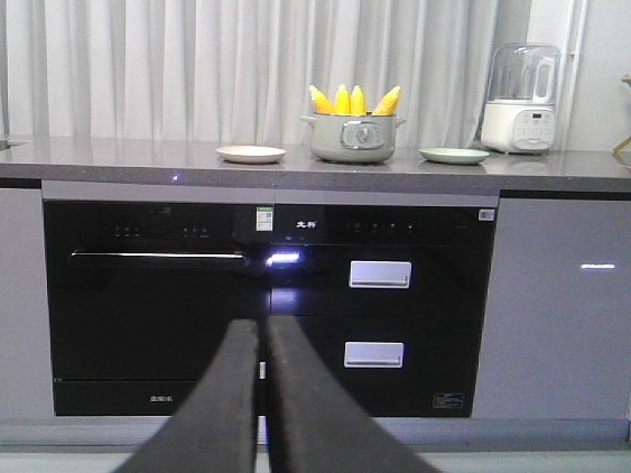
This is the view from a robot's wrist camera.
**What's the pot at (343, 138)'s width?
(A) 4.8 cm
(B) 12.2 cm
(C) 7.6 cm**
B

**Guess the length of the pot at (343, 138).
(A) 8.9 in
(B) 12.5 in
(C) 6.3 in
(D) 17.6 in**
A

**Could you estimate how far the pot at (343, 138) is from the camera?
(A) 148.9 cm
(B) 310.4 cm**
A

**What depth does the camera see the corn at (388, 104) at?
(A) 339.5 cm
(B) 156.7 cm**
B

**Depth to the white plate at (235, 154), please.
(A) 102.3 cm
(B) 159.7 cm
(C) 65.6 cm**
B

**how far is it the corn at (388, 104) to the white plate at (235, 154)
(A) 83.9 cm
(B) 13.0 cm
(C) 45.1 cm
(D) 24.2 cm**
C

